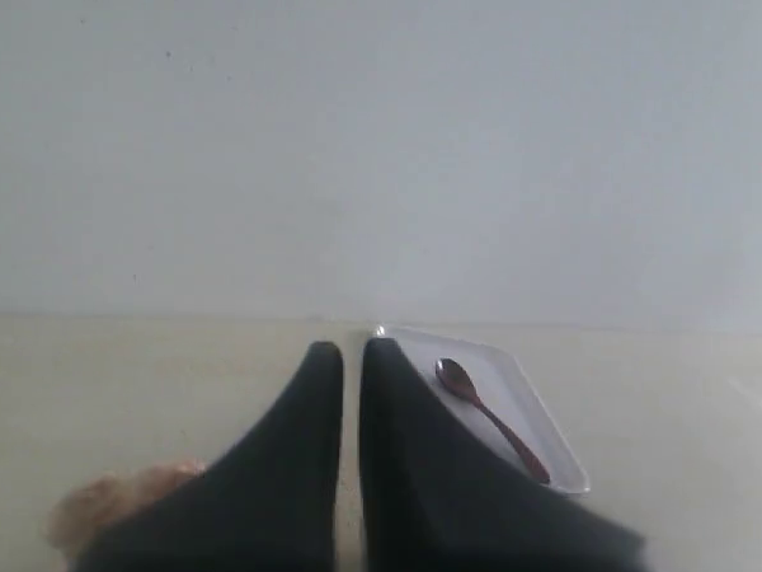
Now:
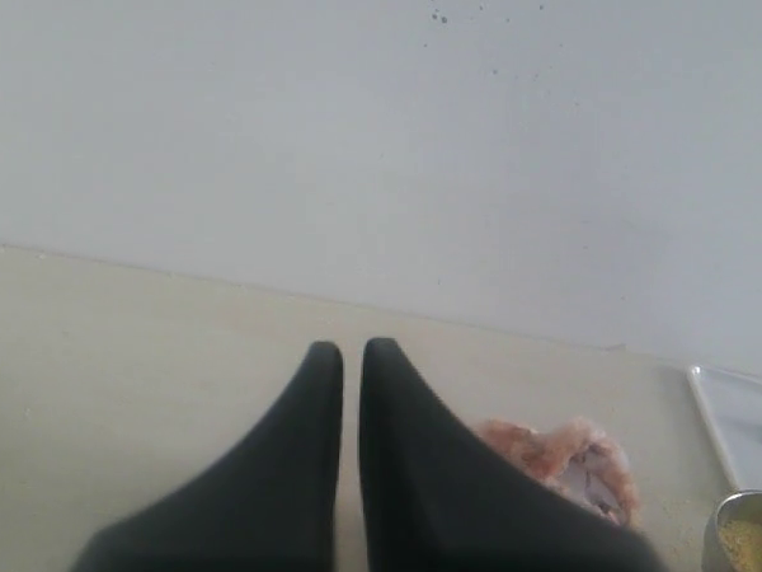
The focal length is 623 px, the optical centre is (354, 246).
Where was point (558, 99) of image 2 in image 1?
[238, 91]
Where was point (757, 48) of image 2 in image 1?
[411, 49]
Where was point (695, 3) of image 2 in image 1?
[356, 3]
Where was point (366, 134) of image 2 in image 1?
[23, 125]
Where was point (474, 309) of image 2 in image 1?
[175, 301]
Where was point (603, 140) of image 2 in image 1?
[286, 131]
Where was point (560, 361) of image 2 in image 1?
[262, 342]
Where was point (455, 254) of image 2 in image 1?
[148, 249]
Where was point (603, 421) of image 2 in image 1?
hidden
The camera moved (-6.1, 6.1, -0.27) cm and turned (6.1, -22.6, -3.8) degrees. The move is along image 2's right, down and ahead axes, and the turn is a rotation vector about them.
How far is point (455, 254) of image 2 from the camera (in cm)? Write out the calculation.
Match in image 1: (148, 249)
Lens distortion: small
Corrected for the turn = (148, 249) rotated by (-6.1, 22.6, 3.8) degrees = (399, 310)
Shift in x = 399 - 455 = -56 px
Pixels from centre = 399 - 354 = 45 px
Depth = (focal length · move right - pixels from centre · move ahead) / shift = (623 · (-6.1) - 45 · (-0.27)) / (-56) = (-3800.3 - (-12.15)) / (-56) = -3788.15 / (-56) = 67.6 cm
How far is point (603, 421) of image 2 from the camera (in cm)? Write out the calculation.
Match in image 1: hidden, so can't triangulate
Estimated depth ≈ 58.8 cm
